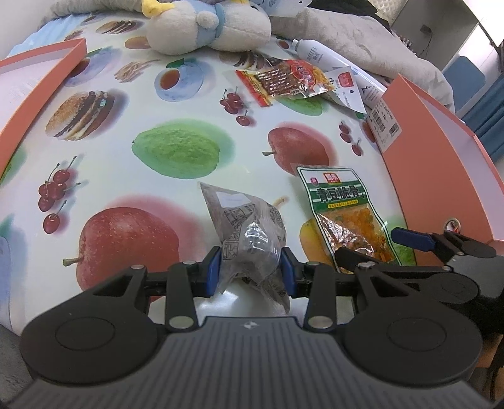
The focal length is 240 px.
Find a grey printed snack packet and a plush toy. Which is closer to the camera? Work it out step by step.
Grey printed snack packet: at (249, 226), depth ≈ 13.9 cm
Plush toy: at (182, 26), depth ≈ 26.3 cm
Depths: 13.9 < 26.3
Closer: grey printed snack packet
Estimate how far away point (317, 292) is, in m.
0.08
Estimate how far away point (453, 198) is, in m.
0.20
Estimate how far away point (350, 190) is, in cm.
25.0
